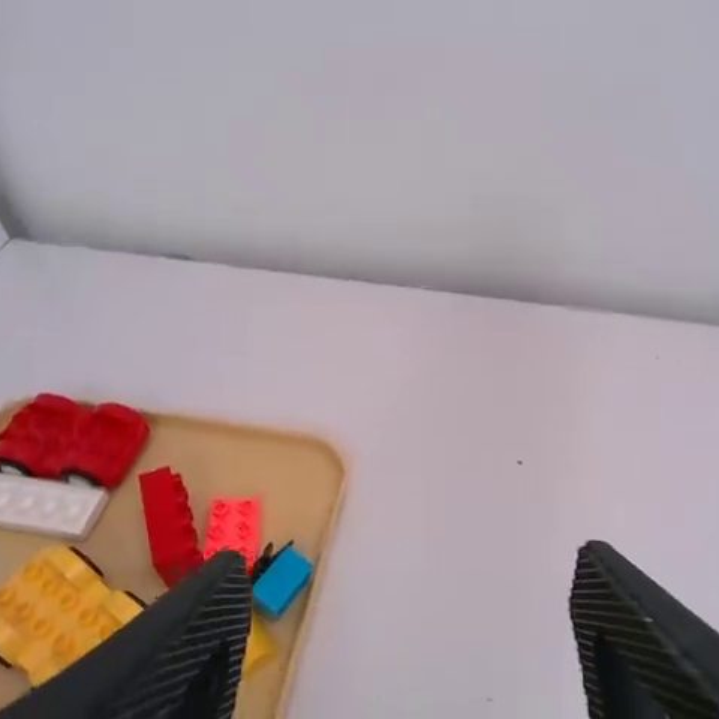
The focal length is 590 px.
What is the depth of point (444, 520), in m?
0.388
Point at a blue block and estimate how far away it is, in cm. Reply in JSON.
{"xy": [280, 578], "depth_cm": 32.3}
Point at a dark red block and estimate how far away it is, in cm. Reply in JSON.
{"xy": [170, 525], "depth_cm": 34.1}
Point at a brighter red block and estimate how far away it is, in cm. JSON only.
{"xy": [234, 528], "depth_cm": 36.4}
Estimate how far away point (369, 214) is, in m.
0.533
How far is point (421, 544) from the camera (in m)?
0.375
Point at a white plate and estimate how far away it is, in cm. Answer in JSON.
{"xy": [30, 505], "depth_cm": 37.1}
